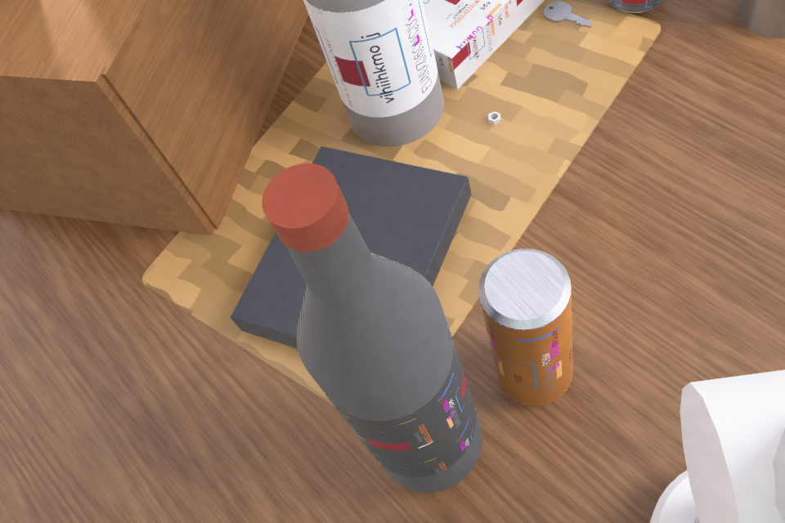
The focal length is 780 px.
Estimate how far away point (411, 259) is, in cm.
59.6
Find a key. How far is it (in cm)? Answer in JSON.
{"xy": [563, 14], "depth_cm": 72.4}
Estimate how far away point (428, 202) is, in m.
0.62
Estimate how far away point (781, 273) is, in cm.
56.0
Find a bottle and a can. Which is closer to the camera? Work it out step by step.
Bottle: at (374, 338), depth ≈ 35.4 cm
Can: at (529, 324), depth ≈ 43.6 cm
Comparison: 35.4 < 43.6
Closer to the camera: bottle
